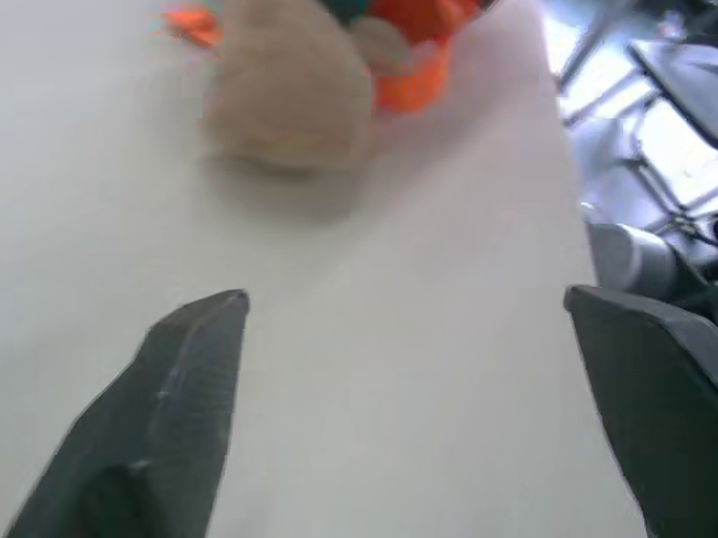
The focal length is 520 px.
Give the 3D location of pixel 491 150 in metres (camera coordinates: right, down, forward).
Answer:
(0.073, -0.065, 0.287)

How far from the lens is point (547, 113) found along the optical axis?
12.70 inches

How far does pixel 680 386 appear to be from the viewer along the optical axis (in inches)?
2.70

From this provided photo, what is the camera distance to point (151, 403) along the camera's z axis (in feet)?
0.20

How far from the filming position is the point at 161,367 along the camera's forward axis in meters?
0.07

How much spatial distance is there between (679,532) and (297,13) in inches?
7.67

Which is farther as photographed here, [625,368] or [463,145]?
[463,145]

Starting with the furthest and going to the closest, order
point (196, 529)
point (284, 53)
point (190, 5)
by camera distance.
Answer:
point (190, 5) → point (284, 53) → point (196, 529)

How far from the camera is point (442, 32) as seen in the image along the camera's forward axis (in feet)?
0.77

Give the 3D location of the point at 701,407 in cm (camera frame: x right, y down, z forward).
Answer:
(4.3, 1.7, 6.5)

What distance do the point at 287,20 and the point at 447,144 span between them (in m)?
0.12

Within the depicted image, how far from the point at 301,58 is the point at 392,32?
0.184 feet

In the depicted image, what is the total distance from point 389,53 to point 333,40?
0.04 m

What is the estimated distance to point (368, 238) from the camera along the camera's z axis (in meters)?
0.22

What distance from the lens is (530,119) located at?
315 mm

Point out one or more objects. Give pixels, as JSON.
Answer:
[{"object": "toy", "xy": [287, 96]}]

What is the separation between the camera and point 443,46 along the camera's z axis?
0.24 metres

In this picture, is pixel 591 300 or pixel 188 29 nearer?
pixel 591 300
